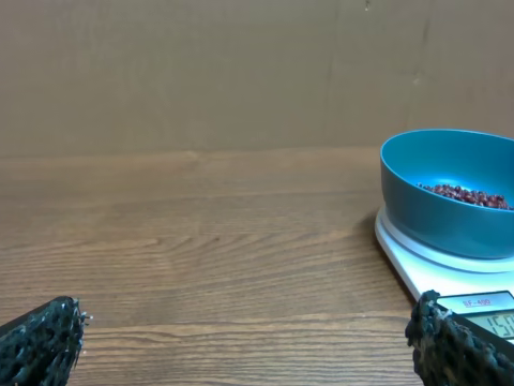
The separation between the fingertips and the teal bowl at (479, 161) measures 39 centimetres.
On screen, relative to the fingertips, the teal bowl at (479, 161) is higher.
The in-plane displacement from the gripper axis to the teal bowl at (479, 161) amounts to 25 centimetres right and 6 centimetres down.
